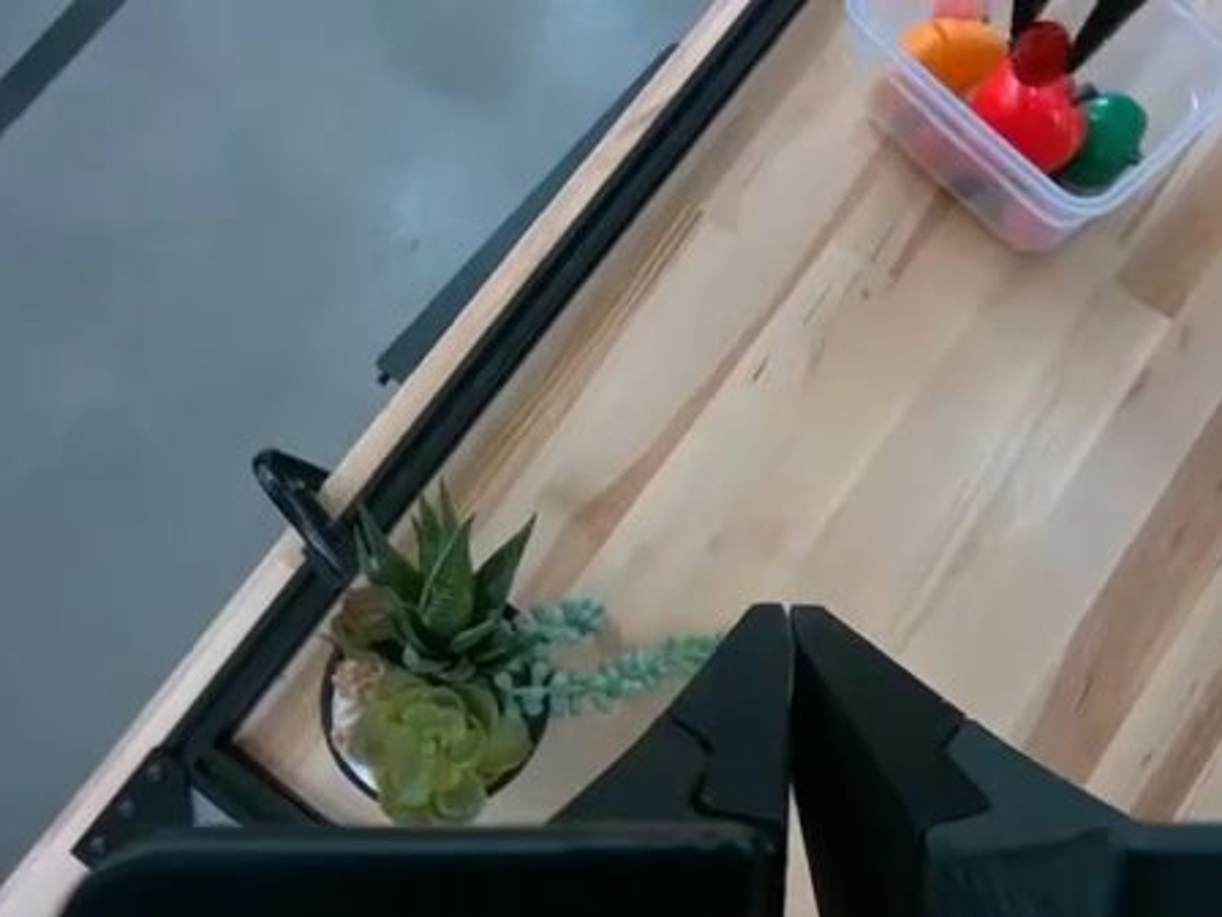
Which half of the photo, left or right, would you crop off to keep the red fruit near (1032, 112)?
Left.
Which way should the wrist camera pan, left or right, to push the red fruit near (1032, 112) out of the image soonest?
Left.
